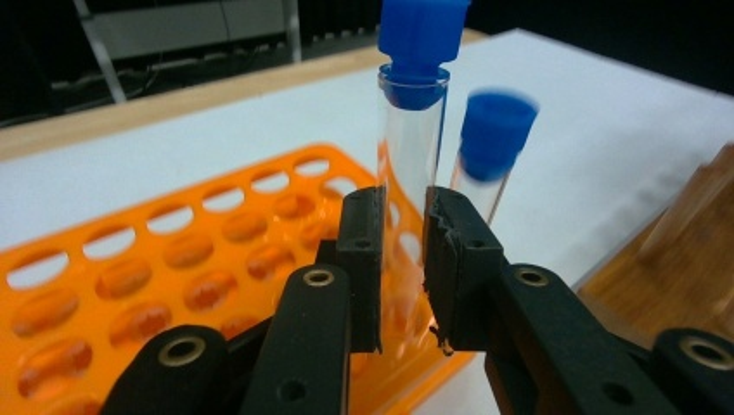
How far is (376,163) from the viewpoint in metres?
0.275

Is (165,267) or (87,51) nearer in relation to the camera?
(165,267)

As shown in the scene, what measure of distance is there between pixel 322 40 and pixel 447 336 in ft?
8.151

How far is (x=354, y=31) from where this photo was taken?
2399 mm

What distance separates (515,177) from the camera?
0.268m

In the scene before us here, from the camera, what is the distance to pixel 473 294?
0.067 metres

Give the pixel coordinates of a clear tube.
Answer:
(412,147)

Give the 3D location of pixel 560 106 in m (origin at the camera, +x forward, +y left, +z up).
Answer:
(0.361, -0.186, 0.099)

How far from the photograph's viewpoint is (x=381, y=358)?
0.345 feet

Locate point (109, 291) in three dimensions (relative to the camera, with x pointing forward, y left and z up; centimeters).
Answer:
(12.9, 8.9, -2.9)

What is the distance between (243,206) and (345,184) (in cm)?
4.9

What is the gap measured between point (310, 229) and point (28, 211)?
0.189 meters

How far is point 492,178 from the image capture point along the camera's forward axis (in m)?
0.095

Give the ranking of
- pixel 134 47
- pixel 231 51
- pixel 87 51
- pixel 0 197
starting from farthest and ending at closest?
pixel 231 51 → pixel 87 51 → pixel 134 47 → pixel 0 197

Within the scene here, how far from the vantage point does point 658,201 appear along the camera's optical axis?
0.839ft

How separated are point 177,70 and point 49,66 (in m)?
0.505

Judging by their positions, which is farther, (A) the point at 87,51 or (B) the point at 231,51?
(B) the point at 231,51

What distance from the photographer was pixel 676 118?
0.353 m
